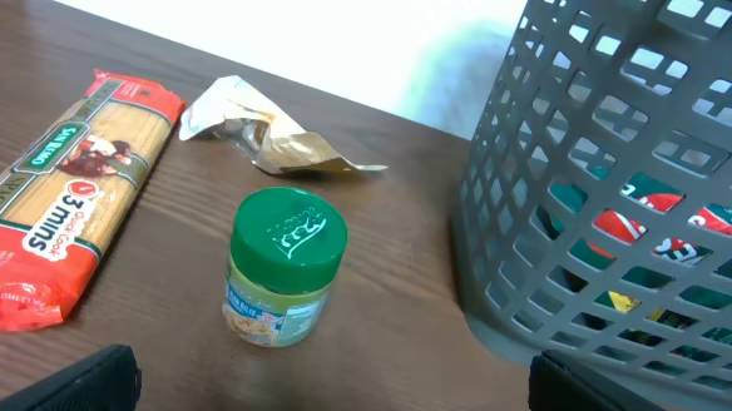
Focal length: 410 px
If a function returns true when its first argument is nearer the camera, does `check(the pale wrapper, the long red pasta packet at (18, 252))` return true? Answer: no
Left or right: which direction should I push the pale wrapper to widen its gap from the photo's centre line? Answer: left
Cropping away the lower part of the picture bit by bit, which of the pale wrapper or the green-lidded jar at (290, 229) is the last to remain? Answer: the pale wrapper
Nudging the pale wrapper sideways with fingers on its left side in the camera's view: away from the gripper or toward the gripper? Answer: toward the gripper
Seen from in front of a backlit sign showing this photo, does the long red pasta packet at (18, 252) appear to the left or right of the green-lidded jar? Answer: left
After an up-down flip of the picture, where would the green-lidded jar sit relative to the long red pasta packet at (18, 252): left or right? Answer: right
